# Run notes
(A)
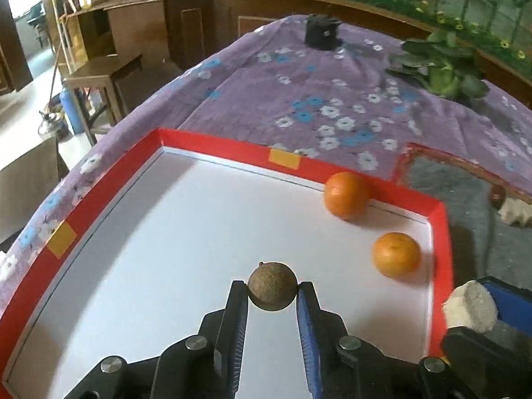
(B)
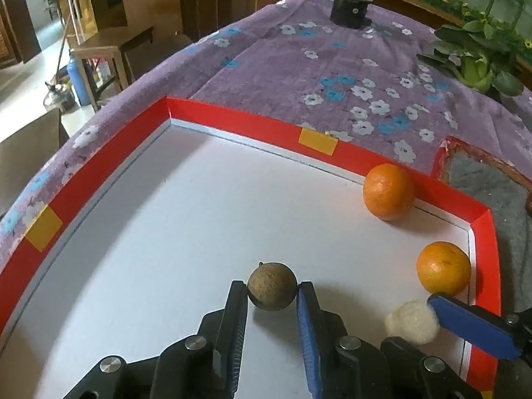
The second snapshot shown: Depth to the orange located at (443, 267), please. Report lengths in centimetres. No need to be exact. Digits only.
13

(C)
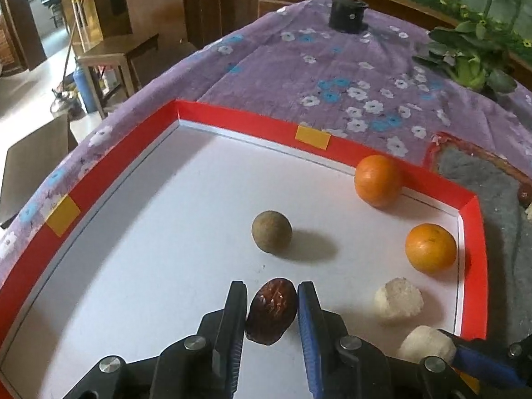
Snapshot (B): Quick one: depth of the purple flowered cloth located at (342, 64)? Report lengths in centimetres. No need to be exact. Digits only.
29

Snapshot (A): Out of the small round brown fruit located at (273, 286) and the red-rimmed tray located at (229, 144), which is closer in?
small round brown fruit

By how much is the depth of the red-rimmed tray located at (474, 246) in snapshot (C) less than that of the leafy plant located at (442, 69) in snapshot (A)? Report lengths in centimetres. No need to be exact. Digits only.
18

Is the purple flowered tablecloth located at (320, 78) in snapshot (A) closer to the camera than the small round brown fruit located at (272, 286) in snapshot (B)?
No

